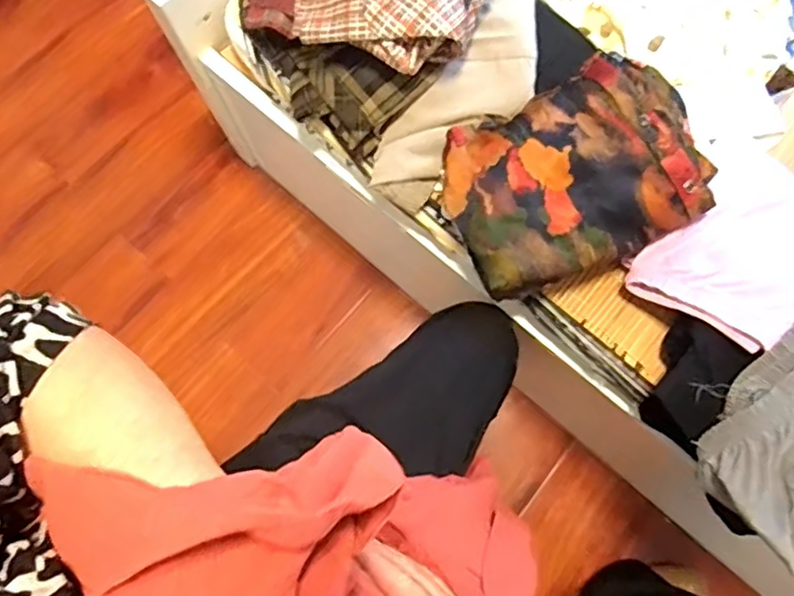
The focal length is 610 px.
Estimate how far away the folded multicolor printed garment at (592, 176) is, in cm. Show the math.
Edges: (458, 237), (687, 118)
Actual size ≈ 28.7 cm
Size in pixels = sqrt((687 - 458)^2 + (237 - 118)^2) = 258 px
Depth = focal length * actual size / size in pixels = 610 * 28.7 / 258 = 67.9 cm
